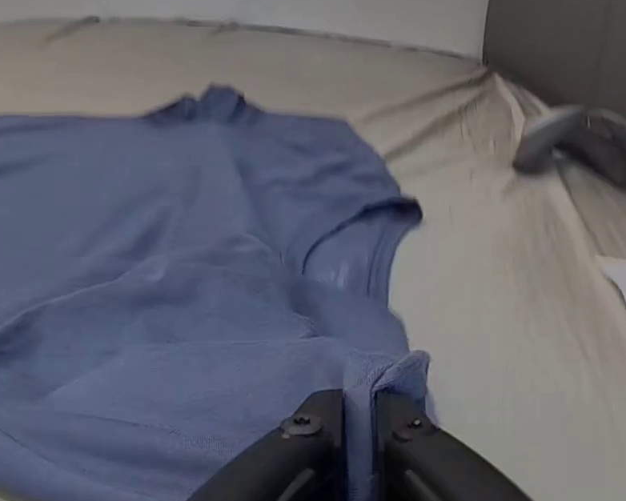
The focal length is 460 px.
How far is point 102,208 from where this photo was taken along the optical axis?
339 millimetres

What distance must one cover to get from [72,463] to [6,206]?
0.259 meters

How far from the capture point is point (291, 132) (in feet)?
1.624

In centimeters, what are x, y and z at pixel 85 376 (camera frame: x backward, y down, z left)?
(-20.2, 6.3, 11.2)

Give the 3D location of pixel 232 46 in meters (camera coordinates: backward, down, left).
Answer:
(-0.998, -0.477, 0.200)

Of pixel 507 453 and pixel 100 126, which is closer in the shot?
pixel 507 453

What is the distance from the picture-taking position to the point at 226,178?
1.274 ft

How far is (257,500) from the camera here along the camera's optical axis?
0.233 feet

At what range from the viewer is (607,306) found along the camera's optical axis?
0.958 feet

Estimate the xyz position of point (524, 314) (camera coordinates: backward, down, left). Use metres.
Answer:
(-0.285, 0.046, -0.143)

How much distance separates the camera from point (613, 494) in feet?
0.561

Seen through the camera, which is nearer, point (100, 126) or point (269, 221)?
point (269, 221)

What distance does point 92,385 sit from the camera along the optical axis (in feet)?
0.644

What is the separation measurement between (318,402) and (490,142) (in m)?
0.560

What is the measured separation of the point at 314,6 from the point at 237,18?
9.70 inches

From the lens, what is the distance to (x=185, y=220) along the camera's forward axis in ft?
1.094

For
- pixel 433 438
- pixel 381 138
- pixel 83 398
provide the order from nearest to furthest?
pixel 433 438
pixel 83 398
pixel 381 138

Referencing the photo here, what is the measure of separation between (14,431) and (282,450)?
0.516 feet

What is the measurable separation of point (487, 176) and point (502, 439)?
1.122 feet

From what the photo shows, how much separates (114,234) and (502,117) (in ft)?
2.096

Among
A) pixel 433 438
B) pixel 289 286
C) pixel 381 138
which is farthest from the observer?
pixel 381 138

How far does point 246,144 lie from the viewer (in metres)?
0.465

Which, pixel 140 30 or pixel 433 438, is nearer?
pixel 433 438
